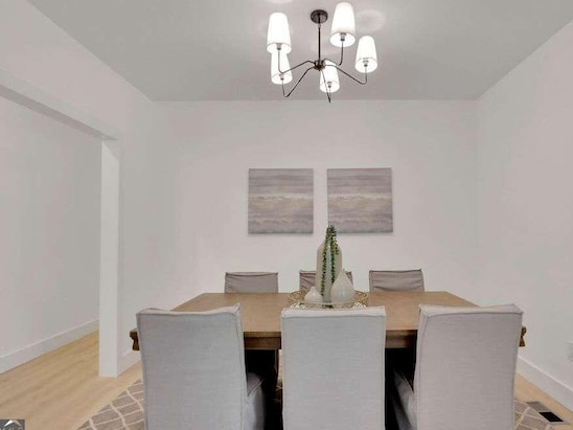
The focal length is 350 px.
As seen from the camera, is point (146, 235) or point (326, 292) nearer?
point (326, 292)

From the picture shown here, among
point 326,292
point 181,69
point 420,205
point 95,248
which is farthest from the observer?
point 95,248

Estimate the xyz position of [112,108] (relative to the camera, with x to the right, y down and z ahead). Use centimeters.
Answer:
(-151, -92, 309)

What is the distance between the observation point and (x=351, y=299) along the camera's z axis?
1.93 m

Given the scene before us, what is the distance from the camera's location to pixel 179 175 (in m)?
3.84

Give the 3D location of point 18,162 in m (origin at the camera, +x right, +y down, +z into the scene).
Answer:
(-2.56, -0.50, 3.41)

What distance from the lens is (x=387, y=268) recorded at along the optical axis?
3703 mm

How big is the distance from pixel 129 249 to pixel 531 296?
3.48 metres

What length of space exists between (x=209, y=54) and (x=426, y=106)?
2309mm

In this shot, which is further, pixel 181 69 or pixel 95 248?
pixel 95 248

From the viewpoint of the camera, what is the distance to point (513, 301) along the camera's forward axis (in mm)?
3057

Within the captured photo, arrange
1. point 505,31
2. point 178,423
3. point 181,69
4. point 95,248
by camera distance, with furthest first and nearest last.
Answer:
point 95,248 → point 181,69 → point 505,31 → point 178,423

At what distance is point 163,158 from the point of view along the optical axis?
381 cm

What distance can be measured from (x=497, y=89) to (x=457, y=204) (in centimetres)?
116

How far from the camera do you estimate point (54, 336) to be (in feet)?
12.1

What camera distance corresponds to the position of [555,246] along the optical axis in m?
2.52

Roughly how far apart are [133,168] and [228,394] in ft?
8.42

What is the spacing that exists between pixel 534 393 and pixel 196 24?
3.58 meters

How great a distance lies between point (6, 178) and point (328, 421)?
352cm

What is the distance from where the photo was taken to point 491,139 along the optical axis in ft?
11.3

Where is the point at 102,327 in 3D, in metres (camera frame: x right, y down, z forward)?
(-1.58, 0.97, 3.06)

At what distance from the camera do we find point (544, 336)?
2631 millimetres
